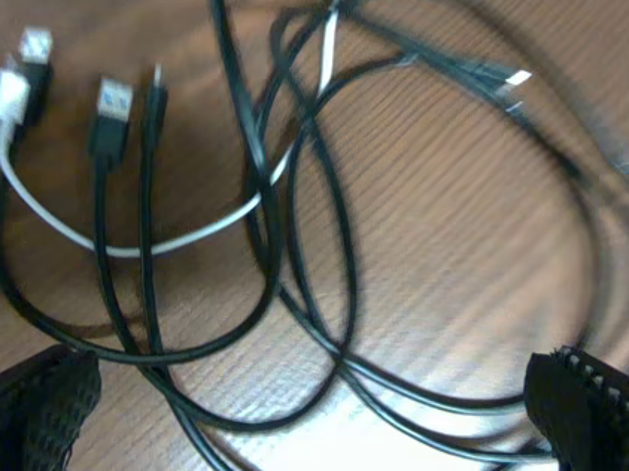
- tip-to-plug at <109, 131> offset: 8.4 cm to the left / 1.2 cm up / 12.0 cm forward
